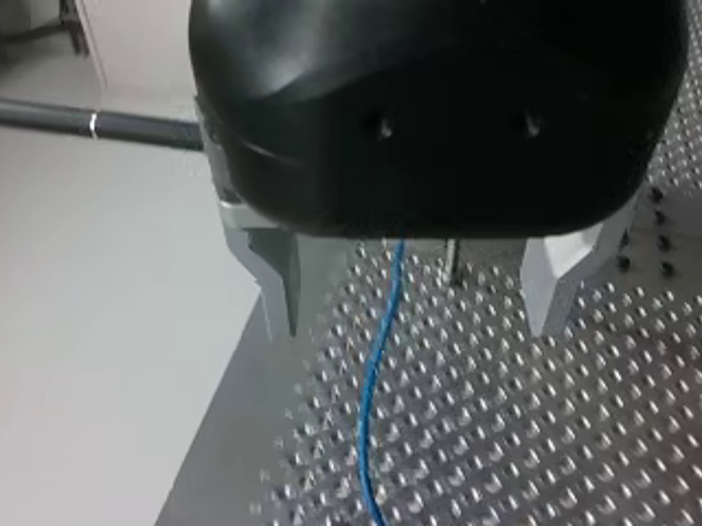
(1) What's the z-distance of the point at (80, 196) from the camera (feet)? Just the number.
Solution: 5.8
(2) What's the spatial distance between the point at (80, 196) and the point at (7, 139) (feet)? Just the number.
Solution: 1.3
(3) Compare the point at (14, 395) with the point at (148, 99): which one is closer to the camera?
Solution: point at (14, 395)
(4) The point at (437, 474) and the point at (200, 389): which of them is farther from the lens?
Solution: point at (200, 389)
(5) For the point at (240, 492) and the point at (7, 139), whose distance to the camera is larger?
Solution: point at (7, 139)
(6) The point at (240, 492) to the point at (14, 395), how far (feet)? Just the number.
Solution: 3.7
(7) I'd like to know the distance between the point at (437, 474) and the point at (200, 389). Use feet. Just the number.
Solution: 3.4
